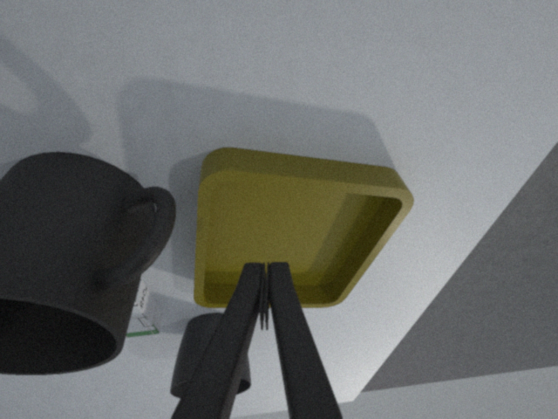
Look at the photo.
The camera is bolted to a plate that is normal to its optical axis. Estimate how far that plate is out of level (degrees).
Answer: 45 deg
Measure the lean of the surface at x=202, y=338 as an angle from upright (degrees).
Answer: 9 deg
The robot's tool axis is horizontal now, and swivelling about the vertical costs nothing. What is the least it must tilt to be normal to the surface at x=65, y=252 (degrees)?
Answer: 0 deg
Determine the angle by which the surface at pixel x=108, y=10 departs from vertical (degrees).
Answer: 90 deg
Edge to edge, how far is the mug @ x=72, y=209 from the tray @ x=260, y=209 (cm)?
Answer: 1.5 centimeters
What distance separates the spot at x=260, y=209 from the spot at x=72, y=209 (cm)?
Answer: 11.4 centimeters
